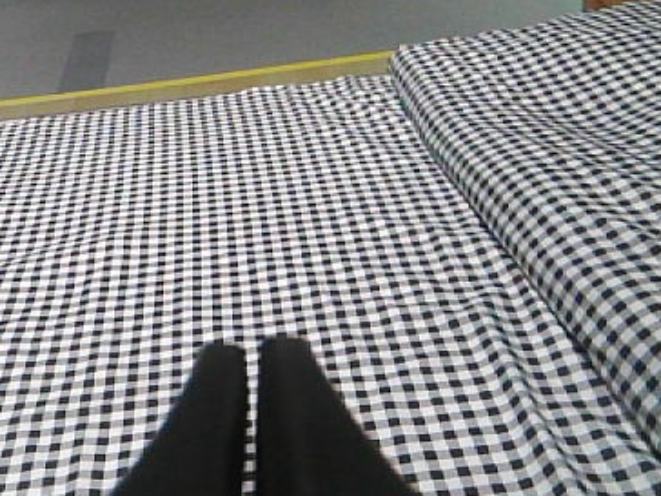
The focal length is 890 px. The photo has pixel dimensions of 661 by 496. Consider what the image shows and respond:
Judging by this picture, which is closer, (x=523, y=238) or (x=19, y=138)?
(x=523, y=238)

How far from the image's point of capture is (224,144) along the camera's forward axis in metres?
1.298

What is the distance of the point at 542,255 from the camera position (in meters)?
0.898

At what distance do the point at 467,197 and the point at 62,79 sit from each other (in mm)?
2345

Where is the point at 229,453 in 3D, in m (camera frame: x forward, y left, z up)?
(0.090, 0.010, -0.020)

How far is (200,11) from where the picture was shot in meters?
3.618

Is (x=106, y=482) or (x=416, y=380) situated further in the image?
(x=416, y=380)

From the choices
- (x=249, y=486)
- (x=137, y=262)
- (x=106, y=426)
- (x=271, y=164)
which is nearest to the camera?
(x=249, y=486)

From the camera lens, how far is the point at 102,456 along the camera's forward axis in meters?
0.754

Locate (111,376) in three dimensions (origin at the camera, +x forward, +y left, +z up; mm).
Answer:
(845, 206, -122)

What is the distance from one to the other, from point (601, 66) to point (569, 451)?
65.0 centimetres

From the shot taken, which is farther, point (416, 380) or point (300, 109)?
point (300, 109)

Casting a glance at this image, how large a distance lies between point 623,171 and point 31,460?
25.55 inches

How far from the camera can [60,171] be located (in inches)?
49.79

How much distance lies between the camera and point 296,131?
4.312 feet

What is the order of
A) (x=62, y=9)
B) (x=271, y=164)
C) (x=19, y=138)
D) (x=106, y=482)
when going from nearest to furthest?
(x=106, y=482)
(x=271, y=164)
(x=19, y=138)
(x=62, y=9)

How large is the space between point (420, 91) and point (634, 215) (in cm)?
46.6

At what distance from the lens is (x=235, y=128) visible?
1351 mm

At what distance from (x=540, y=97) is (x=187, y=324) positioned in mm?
576

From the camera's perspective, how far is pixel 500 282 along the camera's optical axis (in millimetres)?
935

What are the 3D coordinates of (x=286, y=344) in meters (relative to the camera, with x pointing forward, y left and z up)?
(0.115, 0.006, -0.012)

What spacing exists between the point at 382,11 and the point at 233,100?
2.078 m

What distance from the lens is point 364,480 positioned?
8.5 cm
